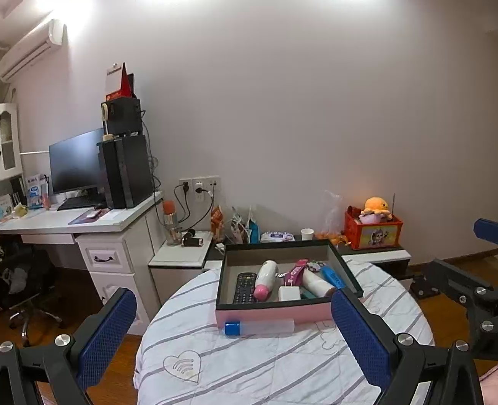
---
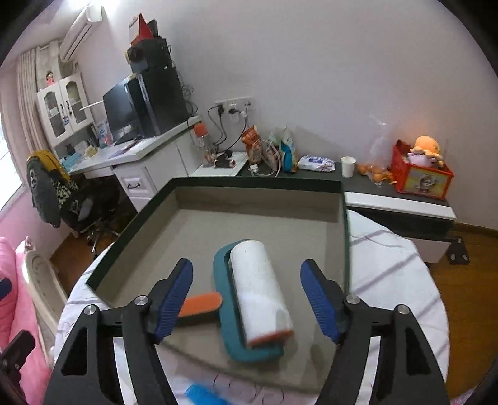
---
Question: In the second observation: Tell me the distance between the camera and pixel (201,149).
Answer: It's 103.8 cm away.

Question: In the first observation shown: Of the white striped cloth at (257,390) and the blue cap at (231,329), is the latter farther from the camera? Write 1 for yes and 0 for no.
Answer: 1

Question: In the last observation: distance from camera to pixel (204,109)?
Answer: It's about 105.1 cm away.

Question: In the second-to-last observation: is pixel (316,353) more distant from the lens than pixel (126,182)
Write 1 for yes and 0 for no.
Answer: 0

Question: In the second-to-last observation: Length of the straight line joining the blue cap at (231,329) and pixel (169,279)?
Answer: I get 88.8 cm.

